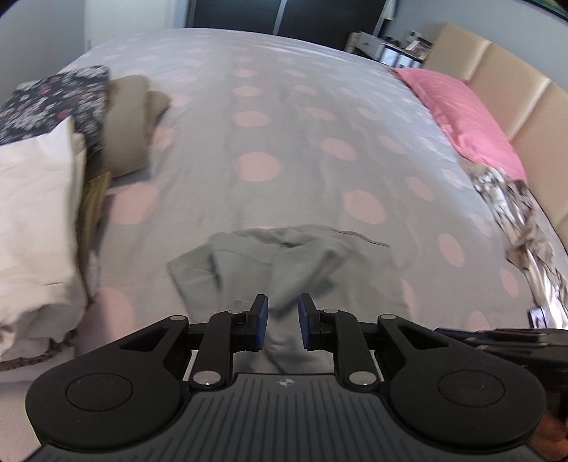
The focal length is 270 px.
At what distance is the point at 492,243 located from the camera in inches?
17.77

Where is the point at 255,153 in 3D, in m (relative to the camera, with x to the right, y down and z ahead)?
(-0.047, -0.132, 0.405)

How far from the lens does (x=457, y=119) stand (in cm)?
78.4

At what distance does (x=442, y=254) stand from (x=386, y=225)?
0.11 m

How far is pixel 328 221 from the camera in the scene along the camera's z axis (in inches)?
13.82

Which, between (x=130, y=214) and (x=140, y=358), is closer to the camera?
(x=140, y=358)

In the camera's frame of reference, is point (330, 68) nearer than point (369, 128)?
No

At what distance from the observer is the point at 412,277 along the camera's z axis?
33.1 cm

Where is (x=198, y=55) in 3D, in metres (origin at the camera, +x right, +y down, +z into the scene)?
(-0.289, -0.606, 0.702)

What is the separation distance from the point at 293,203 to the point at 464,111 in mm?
942

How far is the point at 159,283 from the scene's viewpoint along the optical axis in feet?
0.80

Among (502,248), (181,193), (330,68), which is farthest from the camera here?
(330,68)

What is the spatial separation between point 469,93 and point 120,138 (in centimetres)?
137.8

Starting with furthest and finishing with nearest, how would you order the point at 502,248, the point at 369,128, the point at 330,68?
the point at 330,68, the point at 369,128, the point at 502,248

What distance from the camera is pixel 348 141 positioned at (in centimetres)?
51.7

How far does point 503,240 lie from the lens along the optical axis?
47.5cm

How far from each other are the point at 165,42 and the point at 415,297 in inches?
46.65

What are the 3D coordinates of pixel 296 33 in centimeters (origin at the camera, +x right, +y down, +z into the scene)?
(10.3, -180.0, 184.2)

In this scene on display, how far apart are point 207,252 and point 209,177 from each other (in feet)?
0.40

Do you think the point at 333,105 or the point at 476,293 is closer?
the point at 476,293

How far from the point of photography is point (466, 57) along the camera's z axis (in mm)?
1018

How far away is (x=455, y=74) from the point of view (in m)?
1.13

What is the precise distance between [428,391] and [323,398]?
0.03 meters
